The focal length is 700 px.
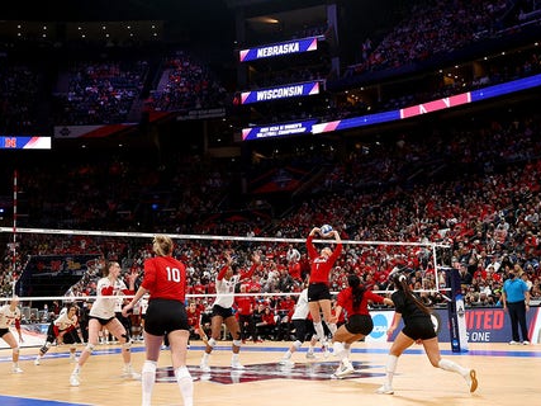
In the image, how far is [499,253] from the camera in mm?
26545

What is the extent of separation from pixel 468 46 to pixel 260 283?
19.3 m

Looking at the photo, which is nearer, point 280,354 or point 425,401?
point 425,401

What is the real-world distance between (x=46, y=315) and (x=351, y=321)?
67.3 ft

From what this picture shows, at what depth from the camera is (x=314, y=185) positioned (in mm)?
45016

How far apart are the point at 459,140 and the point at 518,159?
5482 millimetres

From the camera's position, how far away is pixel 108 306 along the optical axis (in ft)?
44.4

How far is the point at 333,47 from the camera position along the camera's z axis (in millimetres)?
47099

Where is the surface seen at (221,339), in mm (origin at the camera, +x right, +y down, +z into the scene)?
(-1962, 5398, 27667)

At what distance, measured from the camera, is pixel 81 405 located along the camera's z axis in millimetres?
9176

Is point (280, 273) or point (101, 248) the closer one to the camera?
point (280, 273)

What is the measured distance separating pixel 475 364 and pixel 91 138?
37416mm

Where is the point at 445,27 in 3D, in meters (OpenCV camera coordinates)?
(10.33, -10.39, 42.10)

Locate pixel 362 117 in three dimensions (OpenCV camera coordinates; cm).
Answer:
(547, -507, 4188)

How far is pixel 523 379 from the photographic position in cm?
1153

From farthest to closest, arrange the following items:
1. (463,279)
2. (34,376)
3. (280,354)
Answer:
(463,279), (280,354), (34,376)

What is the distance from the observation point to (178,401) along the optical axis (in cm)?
947

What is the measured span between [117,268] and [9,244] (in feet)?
93.0

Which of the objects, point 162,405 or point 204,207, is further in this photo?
point 204,207

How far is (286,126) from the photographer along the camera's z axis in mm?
44726

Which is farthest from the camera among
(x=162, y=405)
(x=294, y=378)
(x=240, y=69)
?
(x=240, y=69)

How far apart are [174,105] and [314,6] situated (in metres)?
11.9

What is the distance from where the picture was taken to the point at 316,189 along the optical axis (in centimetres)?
4395
